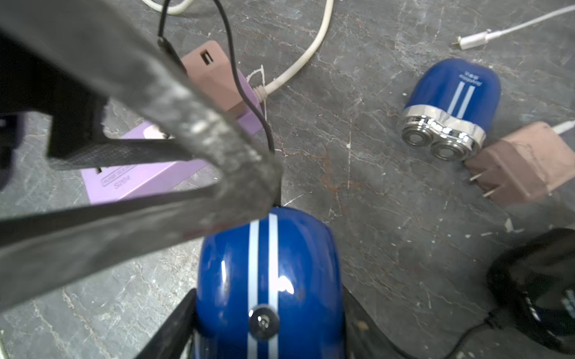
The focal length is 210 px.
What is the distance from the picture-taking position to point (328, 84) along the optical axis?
205mm

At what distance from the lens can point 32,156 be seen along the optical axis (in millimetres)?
203

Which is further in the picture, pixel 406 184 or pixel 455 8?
pixel 455 8

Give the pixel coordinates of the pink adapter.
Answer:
(216, 78)

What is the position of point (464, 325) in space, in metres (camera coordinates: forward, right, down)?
(0.157, 0.122, 0.094)

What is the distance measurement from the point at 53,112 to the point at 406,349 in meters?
0.234

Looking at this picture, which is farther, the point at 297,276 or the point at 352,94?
the point at 352,94

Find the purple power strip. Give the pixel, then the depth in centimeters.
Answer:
(137, 172), 16.0 centimeters

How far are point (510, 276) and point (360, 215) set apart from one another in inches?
3.68

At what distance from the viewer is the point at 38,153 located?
0.203 m

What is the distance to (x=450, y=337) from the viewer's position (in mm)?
156

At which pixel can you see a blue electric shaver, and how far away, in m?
[267, 270], 0.071 m

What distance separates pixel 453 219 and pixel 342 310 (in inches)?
5.59

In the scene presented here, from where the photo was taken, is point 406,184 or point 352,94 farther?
point 352,94

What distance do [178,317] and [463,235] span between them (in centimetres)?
19.8

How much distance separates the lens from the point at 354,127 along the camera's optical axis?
0.637 ft

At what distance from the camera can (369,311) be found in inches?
6.33

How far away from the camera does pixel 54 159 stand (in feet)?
0.258

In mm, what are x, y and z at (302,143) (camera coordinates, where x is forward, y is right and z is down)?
(193, 13, -31)

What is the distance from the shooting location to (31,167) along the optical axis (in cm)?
20.0
